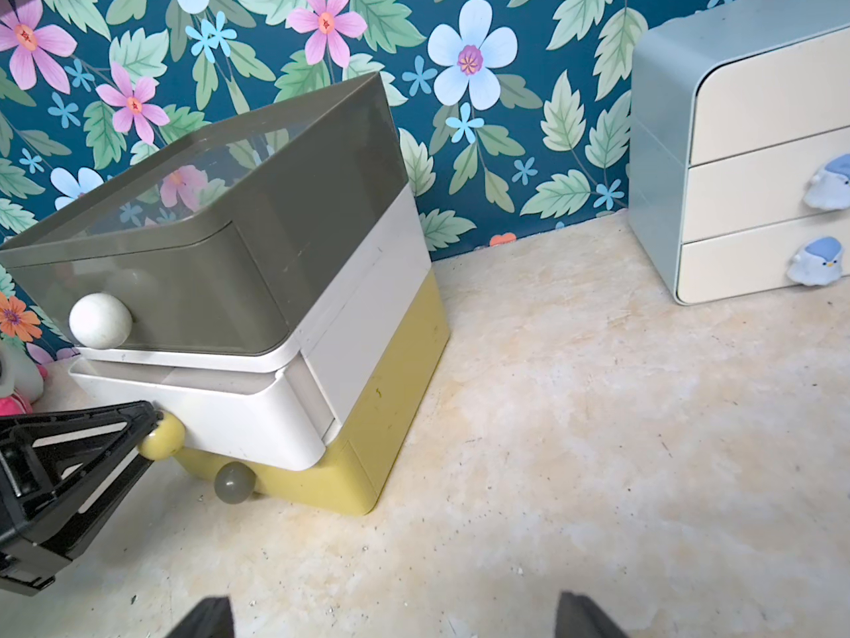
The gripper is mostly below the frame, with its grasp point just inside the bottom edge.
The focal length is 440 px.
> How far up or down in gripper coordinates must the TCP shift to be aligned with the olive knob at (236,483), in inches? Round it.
5 inches down.
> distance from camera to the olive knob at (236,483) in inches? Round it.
Around 12 inches.
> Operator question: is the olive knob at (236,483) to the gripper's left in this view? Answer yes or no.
Yes.
